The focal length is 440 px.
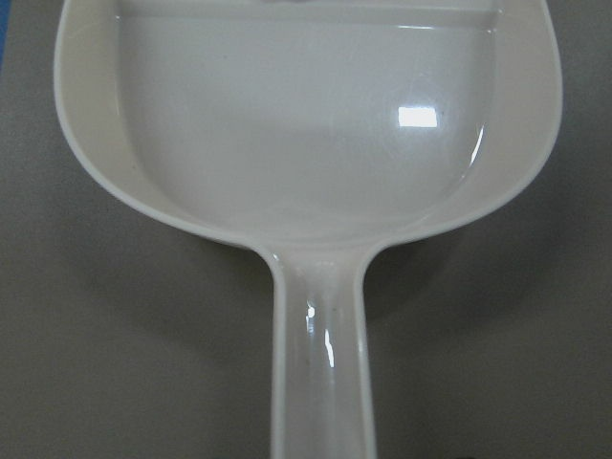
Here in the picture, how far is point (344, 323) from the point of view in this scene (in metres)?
0.166

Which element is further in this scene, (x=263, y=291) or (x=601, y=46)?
(x=601, y=46)

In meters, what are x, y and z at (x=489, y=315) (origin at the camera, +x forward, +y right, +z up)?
(0.220, 0.090, -0.041)

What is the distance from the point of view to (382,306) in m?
0.218

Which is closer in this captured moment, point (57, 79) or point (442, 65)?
point (57, 79)

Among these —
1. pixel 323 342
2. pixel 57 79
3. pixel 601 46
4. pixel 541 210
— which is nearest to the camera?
pixel 323 342

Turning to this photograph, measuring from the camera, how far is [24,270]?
0.700ft

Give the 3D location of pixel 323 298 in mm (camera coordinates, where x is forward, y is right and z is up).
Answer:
(169, 7, -25)

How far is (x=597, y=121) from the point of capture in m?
0.245

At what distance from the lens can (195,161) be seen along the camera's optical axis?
0.228 meters

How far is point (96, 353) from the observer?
207 millimetres

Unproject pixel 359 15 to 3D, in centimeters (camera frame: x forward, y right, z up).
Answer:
(24.9, 2.9, 12.1)

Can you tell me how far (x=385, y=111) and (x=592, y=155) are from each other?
11.5 cm

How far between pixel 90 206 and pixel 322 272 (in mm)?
127

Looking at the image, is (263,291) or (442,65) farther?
(442,65)

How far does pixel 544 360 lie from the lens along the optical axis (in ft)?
0.711

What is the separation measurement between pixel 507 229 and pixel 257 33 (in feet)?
0.556

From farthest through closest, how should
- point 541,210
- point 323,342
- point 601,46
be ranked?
point 601,46 → point 541,210 → point 323,342

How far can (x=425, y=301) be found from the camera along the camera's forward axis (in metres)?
0.220

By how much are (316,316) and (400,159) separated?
0.107 m

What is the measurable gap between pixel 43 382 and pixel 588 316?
264 millimetres

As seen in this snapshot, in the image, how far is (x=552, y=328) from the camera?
220mm

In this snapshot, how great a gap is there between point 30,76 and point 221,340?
17.2 cm
